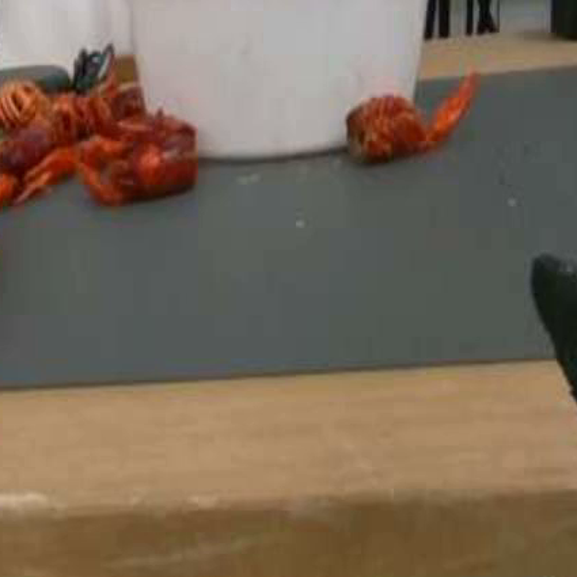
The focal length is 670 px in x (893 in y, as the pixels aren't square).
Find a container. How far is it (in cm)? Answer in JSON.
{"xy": [259, 46], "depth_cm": 38.0}
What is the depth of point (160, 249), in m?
0.310
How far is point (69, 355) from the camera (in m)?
0.236
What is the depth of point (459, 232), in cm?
28.8
